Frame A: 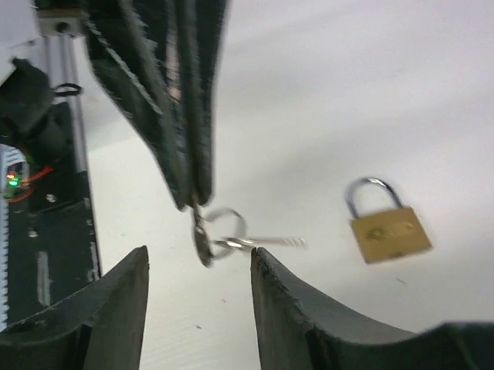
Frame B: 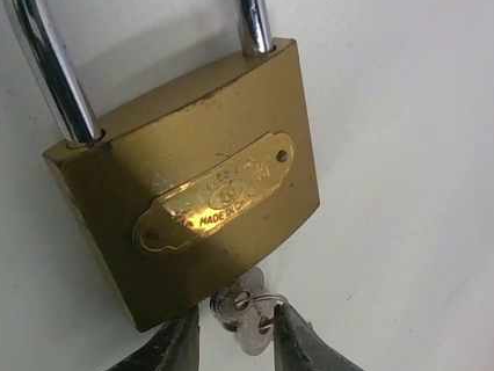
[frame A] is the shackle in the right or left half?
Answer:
right
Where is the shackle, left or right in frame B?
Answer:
left
